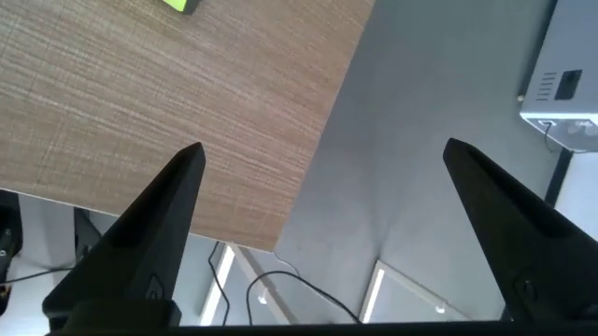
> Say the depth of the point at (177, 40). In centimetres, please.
about 24.0 centimetres
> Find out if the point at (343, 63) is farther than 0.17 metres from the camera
yes
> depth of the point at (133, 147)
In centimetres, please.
about 23.8 centimetres
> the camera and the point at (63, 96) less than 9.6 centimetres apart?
no
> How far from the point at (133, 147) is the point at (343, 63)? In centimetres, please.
about 21.0 centimetres
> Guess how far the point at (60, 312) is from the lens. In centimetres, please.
about 6.1 centimetres
